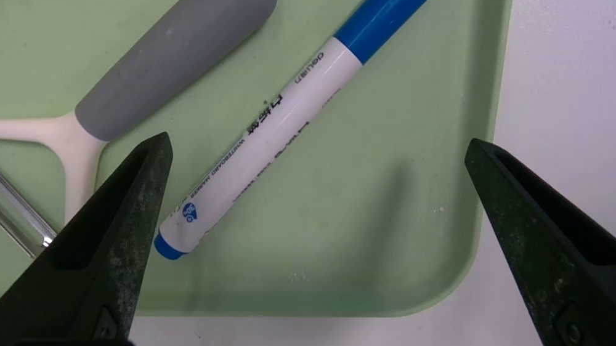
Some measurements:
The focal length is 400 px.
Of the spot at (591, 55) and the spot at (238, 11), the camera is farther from the spot at (591, 55).
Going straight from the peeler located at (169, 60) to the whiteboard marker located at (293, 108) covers 0.047 metres.
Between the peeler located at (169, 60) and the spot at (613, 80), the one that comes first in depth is the peeler located at (169, 60).
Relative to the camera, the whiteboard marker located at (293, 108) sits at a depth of 0.144 metres.
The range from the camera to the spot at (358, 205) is 0.171 metres.
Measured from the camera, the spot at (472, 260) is 0.172 metres away.
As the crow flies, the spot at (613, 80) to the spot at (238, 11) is 0.150 metres.
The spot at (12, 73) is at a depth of 0.150 metres.
